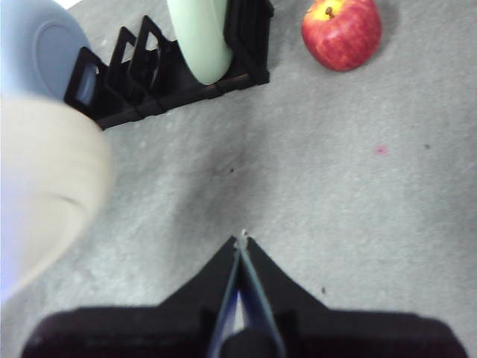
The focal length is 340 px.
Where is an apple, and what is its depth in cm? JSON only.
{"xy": [342, 31], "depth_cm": 30.6}
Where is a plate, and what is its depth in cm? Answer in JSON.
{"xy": [37, 194], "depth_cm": 21.5}
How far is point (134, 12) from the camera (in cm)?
66.2
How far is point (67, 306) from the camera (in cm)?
44.4
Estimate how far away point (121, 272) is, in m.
0.416
